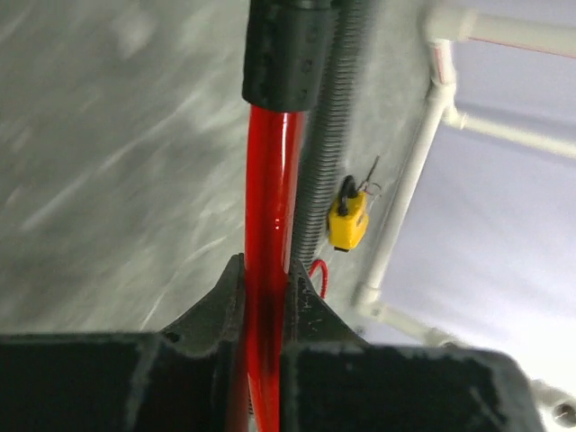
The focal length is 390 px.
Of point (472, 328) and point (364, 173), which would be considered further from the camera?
point (472, 328)

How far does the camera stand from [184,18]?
0.133m

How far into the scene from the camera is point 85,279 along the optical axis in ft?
0.442

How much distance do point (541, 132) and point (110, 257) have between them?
796 mm

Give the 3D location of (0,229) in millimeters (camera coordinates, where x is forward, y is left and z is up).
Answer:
(104, 78, -4)

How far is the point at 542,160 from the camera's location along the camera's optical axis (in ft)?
2.615

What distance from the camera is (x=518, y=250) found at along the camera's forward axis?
0.794 m

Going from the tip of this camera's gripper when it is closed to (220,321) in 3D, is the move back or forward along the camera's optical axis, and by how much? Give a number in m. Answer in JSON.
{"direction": "back", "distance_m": 0.064}

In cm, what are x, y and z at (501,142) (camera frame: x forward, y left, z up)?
(83.0, -46.1, 15.8)

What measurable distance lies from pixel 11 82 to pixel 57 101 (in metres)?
0.012

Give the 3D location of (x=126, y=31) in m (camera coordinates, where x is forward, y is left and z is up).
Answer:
(0.116, 0.048, 0.055)

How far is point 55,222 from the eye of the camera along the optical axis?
11.8cm

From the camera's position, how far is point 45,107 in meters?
0.103

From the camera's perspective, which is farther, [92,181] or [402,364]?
[92,181]

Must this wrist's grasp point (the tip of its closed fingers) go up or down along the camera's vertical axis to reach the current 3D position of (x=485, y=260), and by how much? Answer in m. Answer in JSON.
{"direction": "down", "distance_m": 0.076}

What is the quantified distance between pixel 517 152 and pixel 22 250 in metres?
0.914

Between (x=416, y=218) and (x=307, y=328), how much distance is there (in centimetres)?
84.8

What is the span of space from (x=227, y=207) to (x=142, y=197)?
0.191ft

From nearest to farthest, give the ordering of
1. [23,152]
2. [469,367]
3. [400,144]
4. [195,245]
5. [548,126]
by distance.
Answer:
1. [469,367]
2. [23,152]
3. [195,245]
4. [400,144]
5. [548,126]

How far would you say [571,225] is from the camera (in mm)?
764

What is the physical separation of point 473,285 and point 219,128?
0.798 m

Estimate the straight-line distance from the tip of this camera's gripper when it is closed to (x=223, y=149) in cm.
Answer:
6.2

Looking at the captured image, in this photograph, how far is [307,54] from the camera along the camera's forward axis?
0.250 ft

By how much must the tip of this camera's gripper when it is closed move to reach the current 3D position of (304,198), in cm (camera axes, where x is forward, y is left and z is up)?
(11.2, -1.7, 3.0)

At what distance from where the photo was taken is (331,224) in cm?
35.0

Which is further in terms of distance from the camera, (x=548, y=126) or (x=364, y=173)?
(x=548, y=126)

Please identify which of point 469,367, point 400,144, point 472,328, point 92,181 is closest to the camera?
point 469,367
